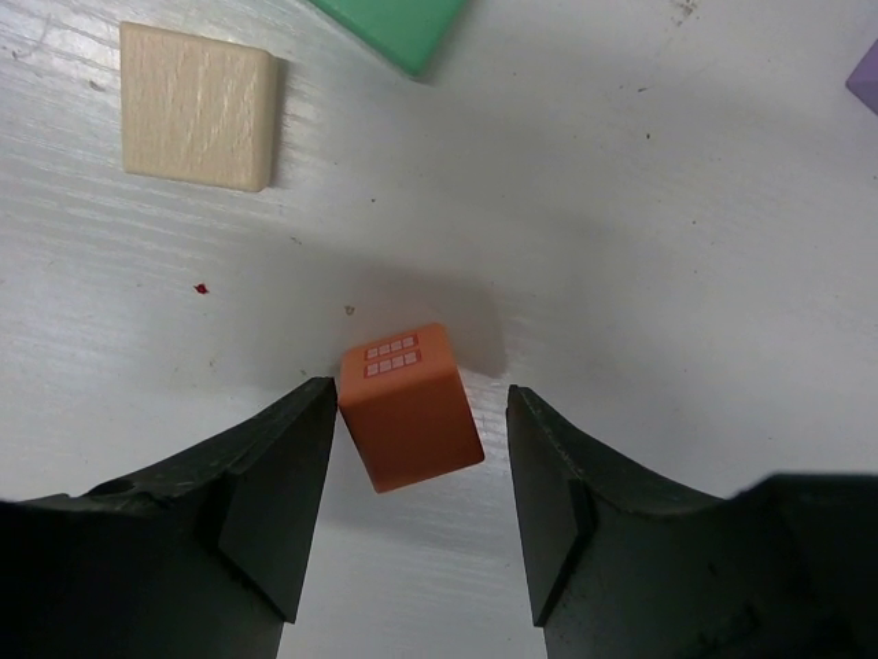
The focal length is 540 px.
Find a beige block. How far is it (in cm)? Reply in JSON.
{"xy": [196, 92], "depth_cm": 11.2}
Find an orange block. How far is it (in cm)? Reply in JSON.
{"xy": [404, 405], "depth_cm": 13.0}
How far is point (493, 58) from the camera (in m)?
0.13
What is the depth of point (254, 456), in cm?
9.0
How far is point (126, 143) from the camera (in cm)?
11.4
